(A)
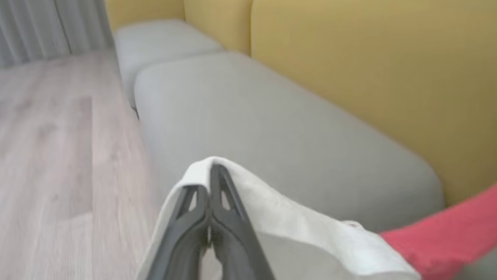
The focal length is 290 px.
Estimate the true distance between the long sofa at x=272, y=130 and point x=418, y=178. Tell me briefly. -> Around 33.1 centimetres, point to point.
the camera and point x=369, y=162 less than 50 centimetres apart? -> No.
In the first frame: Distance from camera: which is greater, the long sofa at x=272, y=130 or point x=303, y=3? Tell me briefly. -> Point x=303, y=3 sits farther back.
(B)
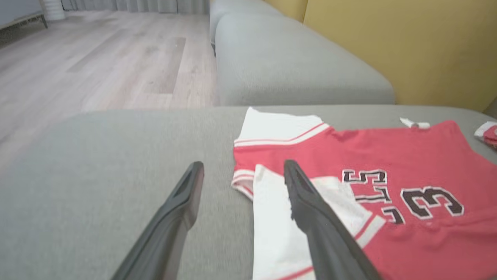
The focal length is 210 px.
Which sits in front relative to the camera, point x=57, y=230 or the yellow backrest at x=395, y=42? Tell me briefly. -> It's point x=57, y=230.
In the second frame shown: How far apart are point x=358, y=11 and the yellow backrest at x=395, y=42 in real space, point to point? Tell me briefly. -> The distance is about 30.1 centimetres.
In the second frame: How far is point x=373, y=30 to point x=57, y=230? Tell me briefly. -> Straight line: 111.4 centimetres.
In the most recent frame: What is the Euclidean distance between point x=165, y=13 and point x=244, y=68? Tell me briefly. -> 321.4 centimetres or so.
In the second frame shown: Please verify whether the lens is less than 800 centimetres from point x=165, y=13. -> Yes.
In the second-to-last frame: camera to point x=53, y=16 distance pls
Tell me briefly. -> The depth is 272.8 centimetres.
